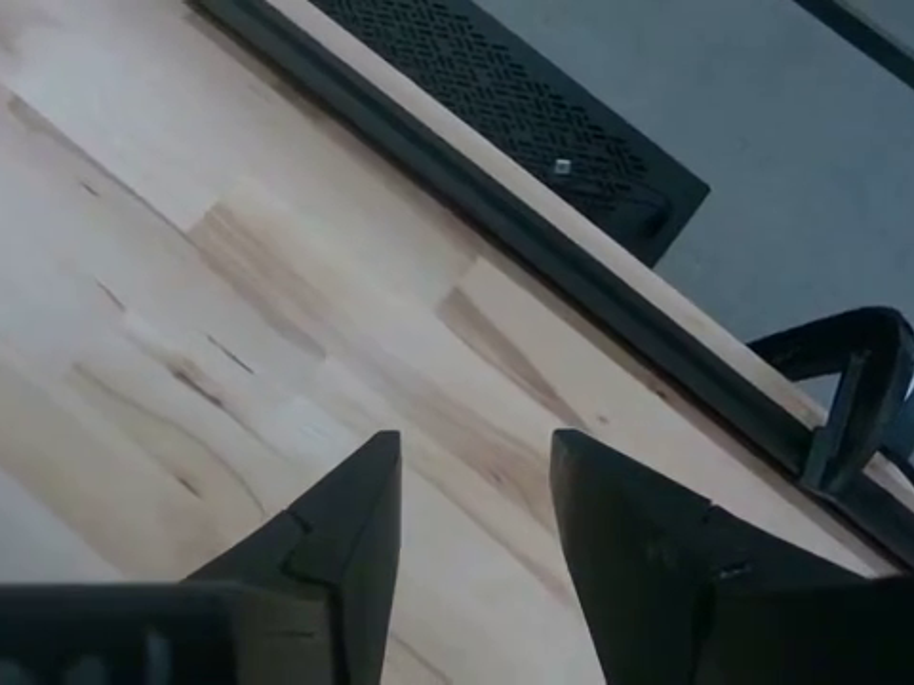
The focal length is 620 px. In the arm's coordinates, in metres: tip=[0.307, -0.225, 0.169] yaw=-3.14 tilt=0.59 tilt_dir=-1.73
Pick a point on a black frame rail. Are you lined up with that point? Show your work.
Black frame rail: pixel (547, 250)
Spot straight below the gripper: (398, 471)
Error right in the image ≈ 0.072 m
Error up in the image ≈ 0.109 m
Image right, in the arm's axes = (cos(yaw), sin(yaw)) = (cos(-3.14), sin(-3.14)) = (-1.000, -0.002)
Image up, in the arm's axes = (-sin(yaw), cos(yaw)) = (0.002, -1.000)
Move = error right × image right + error up × image up = 0.072 × (-1.000, -0.002) + 0.109 × (0.002, -1.000) = (-0.072, -0.109) m
Target = tip + move = (0.307, -0.225) + (-0.072, -0.109) = (0.235, -0.334) m
Length of the move = √((-0.072)² + (-0.109)²) = 0.131 m
Lined up (within 0.02 m)? 0.131 ≥ 0.02, so no
